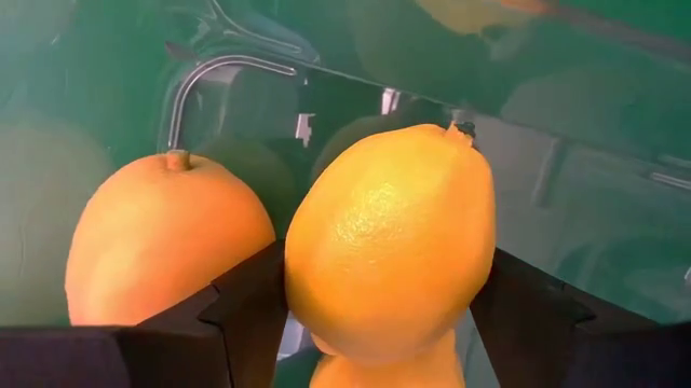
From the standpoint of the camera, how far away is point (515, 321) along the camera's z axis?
0.08m

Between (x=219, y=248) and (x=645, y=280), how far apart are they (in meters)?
0.18

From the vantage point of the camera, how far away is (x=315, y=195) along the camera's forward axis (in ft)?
0.28

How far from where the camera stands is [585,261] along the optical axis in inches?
5.98

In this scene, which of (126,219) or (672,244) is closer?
(126,219)

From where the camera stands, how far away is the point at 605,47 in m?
0.13

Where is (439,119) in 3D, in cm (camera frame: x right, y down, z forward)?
(3.5, -3.0, 13.4)

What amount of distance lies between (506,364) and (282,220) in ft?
0.30

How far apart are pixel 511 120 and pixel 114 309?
141mm

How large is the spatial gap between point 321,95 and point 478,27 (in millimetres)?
62

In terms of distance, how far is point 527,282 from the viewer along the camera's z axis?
0.246 ft

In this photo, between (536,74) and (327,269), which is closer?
(327,269)

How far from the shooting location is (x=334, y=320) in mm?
80

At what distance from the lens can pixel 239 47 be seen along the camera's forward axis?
124 millimetres

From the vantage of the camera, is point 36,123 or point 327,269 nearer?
point 327,269

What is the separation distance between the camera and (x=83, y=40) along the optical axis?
0.400 feet

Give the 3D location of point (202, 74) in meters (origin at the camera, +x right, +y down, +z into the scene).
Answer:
(-0.053, -0.044, 0.126)

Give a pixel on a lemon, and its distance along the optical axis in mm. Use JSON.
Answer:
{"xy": [389, 243], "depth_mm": 74}
